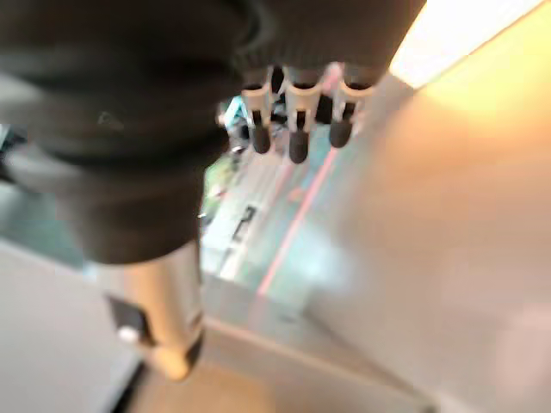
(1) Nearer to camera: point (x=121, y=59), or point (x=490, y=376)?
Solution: Point (x=121, y=59)
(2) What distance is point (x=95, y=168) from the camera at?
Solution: 56 millimeters
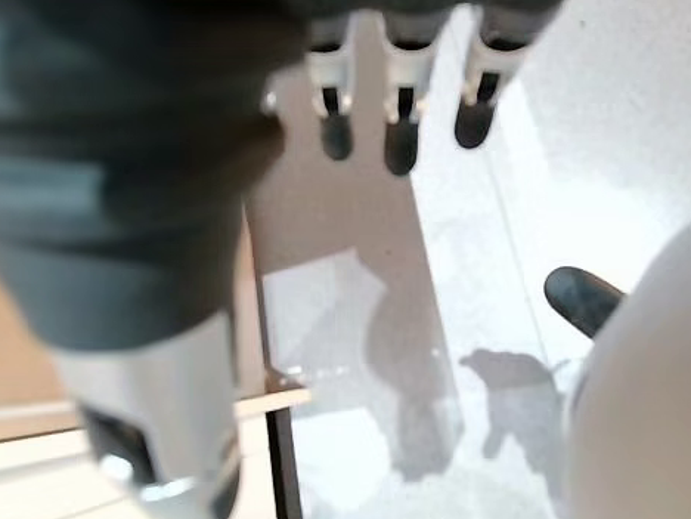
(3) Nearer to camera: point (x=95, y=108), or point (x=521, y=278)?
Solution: Point (x=95, y=108)
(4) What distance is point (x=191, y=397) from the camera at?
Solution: 79 millimeters
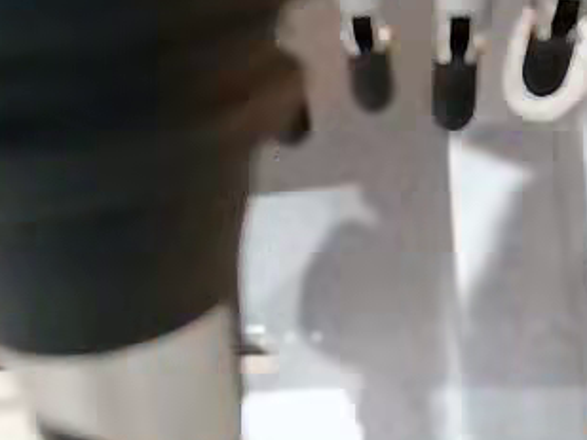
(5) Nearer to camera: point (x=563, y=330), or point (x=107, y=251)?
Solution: Point (x=107, y=251)
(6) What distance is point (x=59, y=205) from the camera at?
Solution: 61 millimeters
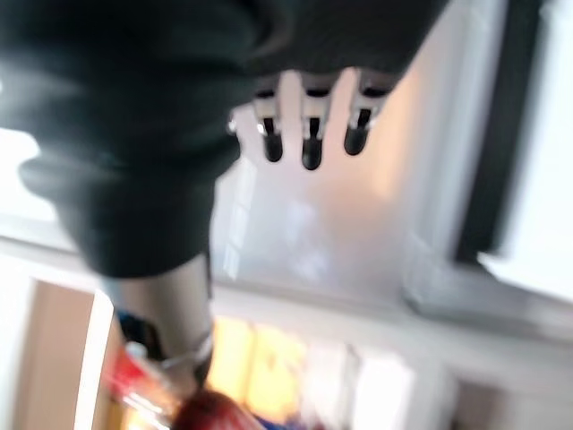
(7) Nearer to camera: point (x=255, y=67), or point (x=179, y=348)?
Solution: Point (x=255, y=67)
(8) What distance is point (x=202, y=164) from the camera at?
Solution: 79 millimeters
